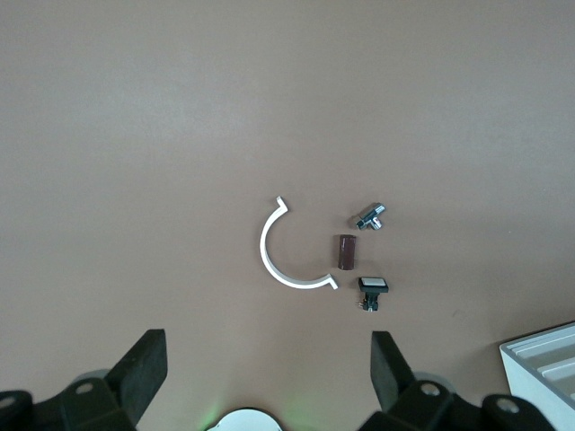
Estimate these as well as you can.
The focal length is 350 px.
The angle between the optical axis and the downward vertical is 10°.
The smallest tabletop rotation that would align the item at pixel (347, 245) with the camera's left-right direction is 90°.
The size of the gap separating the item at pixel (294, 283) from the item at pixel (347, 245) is 2.1 centimetres.
